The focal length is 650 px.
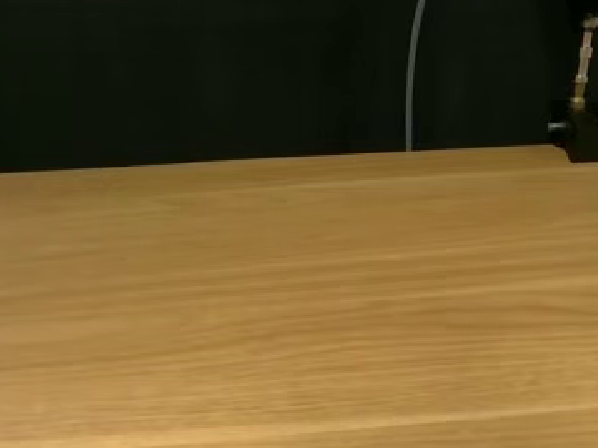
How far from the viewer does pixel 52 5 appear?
0.644m

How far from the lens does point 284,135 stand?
705 millimetres

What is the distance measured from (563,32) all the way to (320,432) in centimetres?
52.3

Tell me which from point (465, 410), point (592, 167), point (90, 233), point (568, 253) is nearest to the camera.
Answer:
point (465, 410)

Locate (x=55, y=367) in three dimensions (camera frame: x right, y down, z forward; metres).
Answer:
(-0.132, 0.078, 0.359)

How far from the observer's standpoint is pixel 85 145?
0.706 metres

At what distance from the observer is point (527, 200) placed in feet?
1.666

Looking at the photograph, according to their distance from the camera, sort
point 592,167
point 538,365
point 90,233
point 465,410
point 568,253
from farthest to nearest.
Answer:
point 592,167 > point 90,233 > point 568,253 > point 538,365 > point 465,410

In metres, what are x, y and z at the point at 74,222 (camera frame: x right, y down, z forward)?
(-0.173, 0.000, 0.519)

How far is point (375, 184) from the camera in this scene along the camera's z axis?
55.3 centimetres

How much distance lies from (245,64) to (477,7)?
0.235m

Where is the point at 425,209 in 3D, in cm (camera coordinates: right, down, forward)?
(9.9, -1.1, 50.6)

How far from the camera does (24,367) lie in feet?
1.184

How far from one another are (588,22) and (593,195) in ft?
0.539

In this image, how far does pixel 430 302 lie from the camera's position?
39.2cm

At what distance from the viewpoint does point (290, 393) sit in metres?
0.328

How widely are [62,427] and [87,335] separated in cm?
7.6

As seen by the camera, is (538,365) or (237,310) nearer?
(538,365)

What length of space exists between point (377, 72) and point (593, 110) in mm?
214

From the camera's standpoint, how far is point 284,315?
389mm

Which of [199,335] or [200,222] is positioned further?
[200,222]

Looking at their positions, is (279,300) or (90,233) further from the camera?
(90,233)

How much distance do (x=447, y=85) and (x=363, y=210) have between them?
238 mm
